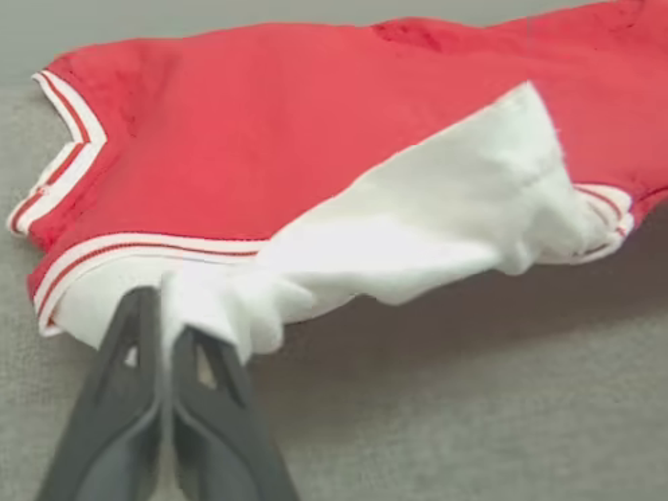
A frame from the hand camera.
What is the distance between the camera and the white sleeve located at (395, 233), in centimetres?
around 16.8 cm
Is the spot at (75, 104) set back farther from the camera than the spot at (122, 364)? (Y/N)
Y
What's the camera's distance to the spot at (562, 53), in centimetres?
around 43.5 cm
